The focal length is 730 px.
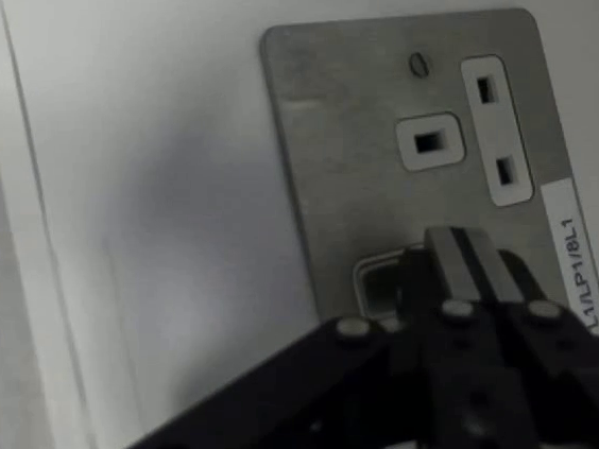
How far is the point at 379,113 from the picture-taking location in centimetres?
17.6

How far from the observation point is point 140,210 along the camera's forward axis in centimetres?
15.0

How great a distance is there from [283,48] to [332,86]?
0.015 meters

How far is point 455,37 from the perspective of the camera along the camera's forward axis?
0.189 metres

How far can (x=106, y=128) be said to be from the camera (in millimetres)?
149

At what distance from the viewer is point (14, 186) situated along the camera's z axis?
0.140 meters

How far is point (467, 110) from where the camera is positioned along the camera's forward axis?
7.41 inches

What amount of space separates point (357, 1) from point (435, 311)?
0.295 feet

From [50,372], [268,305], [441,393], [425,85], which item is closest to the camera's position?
[441,393]

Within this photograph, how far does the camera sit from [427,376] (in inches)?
4.12

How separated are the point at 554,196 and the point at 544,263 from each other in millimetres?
19

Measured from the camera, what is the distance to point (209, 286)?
155mm

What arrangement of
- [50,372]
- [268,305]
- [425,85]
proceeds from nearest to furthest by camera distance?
1. [50,372]
2. [268,305]
3. [425,85]

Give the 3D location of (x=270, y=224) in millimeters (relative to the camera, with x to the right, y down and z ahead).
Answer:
(-6, 0, 162)

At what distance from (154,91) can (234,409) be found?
7.8cm

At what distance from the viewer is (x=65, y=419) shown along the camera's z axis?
0.139m

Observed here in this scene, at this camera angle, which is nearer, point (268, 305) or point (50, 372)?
point (50, 372)

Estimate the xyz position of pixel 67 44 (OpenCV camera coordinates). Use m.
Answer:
(-0.047, -0.037, 0.147)

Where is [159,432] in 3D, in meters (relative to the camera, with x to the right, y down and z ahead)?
(-0.018, 0.027, 0.098)

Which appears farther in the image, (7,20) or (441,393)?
(7,20)

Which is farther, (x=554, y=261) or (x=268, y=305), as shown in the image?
(x=554, y=261)

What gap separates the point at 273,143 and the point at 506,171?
66 mm
